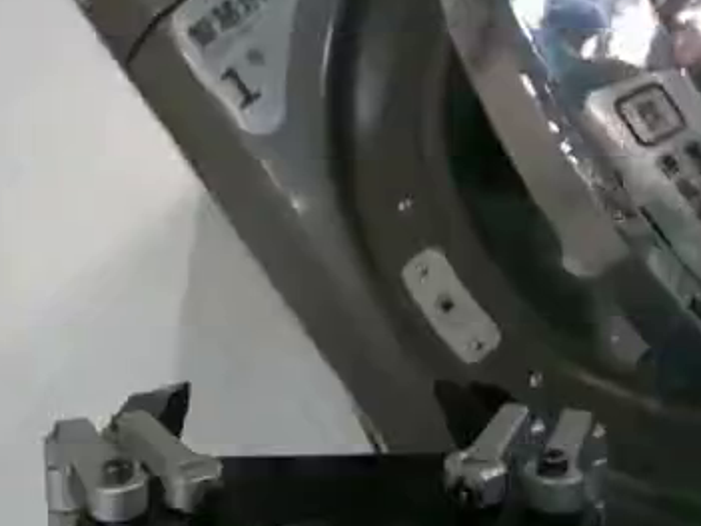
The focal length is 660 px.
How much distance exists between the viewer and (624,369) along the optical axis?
478 millimetres

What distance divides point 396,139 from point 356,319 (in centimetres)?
13.4

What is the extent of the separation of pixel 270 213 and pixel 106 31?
20.0 cm

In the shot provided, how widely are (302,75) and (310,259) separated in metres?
0.134

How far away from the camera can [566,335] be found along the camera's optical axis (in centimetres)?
48.3

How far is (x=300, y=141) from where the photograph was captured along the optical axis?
0.475m

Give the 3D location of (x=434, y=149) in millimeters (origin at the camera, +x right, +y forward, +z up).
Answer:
(59, 479, 82)

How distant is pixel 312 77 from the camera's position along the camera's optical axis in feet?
1.562

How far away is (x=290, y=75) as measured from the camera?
47.6 cm

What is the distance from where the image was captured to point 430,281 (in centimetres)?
48.4

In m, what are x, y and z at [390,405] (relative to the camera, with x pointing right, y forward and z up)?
(0.028, 0.490, -0.103)

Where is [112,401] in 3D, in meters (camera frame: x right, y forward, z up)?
(-0.461, 1.246, -0.267)

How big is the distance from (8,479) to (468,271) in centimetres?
114.9

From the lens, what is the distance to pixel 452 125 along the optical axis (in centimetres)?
47.6

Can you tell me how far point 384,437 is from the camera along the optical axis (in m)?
0.499

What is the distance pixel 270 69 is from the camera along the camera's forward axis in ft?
1.561

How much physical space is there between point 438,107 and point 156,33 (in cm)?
21.9
